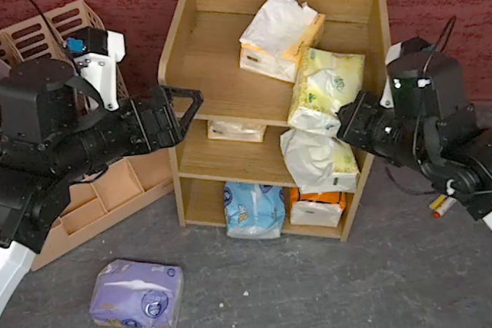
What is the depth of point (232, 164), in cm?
90.2
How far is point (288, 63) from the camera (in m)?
0.786
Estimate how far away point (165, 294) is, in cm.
87.5
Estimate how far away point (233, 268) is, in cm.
96.4
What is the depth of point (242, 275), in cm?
95.9
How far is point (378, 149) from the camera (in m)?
0.611
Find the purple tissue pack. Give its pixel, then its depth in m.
(143, 294), 0.863 m
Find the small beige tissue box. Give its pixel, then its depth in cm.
(218, 131), 91.8 cm
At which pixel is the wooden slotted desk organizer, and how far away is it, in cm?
(90, 198), 98.2 cm
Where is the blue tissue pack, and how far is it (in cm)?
(251, 210), 96.9 cm
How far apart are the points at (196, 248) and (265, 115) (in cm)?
34.7
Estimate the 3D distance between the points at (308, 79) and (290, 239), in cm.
38.4
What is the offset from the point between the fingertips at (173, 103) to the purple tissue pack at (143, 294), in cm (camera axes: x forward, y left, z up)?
20.0, 7.5, -29.6
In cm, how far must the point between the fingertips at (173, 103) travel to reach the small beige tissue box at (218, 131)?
26.1
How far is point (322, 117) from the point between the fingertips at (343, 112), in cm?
2.9
